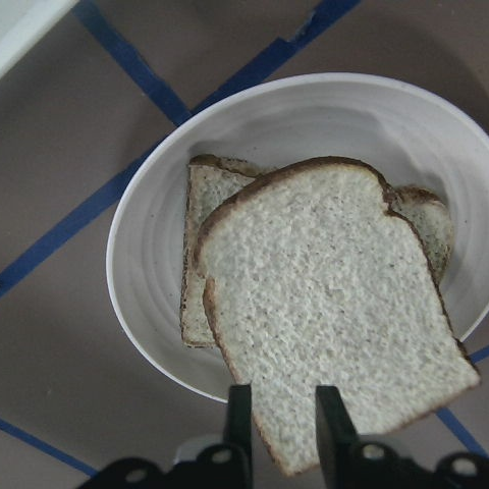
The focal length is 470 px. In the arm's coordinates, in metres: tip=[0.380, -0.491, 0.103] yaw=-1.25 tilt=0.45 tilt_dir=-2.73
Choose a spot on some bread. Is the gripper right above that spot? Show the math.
Bread: pixel (322, 292)
Spot straight below the gripper: (270, 317)
Error right in the picture ~ 0.022 m
Error up in the picture ~ 0.010 m
Picture right, in the arm's axes = (cos(yaw), sin(yaw)) = (cos(-1.25), sin(-1.25)) = (0.315, -0.949)
Picture up, in the arm's axes = (-sin(yaw), cos(yaw)) = (0.949, 0.315)
Move = error right * picture right + error up * picture up = 0.022 * (0.315, -0.949) + 0.010 * (0.949, 0.315) = (0.016, -0.018) m
Target = tip + move = (0.380, -0.491) + (0.016, -0.018) = (0.396, -0.509) m
Distance to move = sqrt(0.016**2 + (-0.018)**2) = 0.024 m
Lined up (within 0.02 m)? 0.024 >= 0.02, so no
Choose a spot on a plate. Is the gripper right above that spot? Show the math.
Plate: pixel (385, 122)
Spot straight below the gripper: (270, 317)
Error right in the picture ~ 0.051 m
Error up in the picture ~ 0.074 m
Picture right, in the arm's axes = (cos(yaw), sin(yaw)) = (cos(-1.25), sin(-1.25)) = (0.315, -0.949)
Picture up, in the arm's axes = (-sin(yaw), cos(yaw)) = (0.949, 0.315)
Move = error right * picture right + error up * picture up = 0.051 * (0.315, -0.949) + 0.074 * (0.949, 0.315) = (0.086, -0.025) m
Target = tip + move = (0.380, -0.491) + (0.086, -0.025) = (0.466, -0.516) m
Distance to move = sqrt(0.086**2 + (-0.025)**2) = 0.090 m
Lined up (within 0.02 m)? 0.090 >= 0.02, so no
